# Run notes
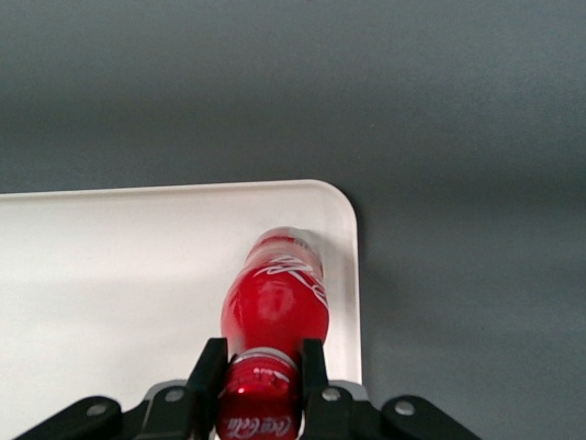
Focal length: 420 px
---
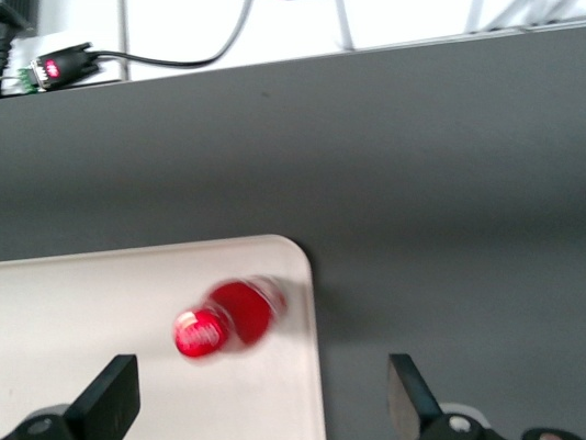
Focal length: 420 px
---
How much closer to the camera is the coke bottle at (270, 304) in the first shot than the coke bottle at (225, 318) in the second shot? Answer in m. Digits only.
0.089

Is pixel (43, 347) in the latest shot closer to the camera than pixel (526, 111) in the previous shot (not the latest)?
No.

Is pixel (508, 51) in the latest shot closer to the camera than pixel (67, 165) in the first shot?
No.

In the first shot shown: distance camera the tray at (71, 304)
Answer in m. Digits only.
0.341

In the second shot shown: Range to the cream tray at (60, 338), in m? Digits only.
0.421

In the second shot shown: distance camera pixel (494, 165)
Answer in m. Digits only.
0.409

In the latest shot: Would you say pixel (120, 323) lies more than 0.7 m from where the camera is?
No.

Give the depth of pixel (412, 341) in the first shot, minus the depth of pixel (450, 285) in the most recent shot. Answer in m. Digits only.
-0.079

